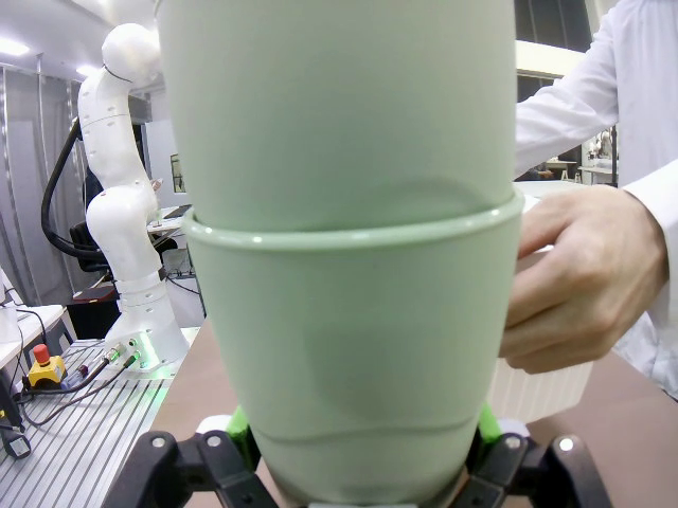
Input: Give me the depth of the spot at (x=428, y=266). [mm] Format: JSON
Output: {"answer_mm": 60}
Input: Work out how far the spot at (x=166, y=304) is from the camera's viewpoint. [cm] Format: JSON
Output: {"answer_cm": 78.1}
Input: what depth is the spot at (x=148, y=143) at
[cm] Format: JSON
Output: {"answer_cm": 549.6}
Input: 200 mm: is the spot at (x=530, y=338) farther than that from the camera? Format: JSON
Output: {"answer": false}
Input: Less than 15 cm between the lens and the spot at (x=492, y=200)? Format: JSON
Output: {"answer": true}
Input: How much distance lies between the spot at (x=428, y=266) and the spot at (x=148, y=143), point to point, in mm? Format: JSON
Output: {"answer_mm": 6612}
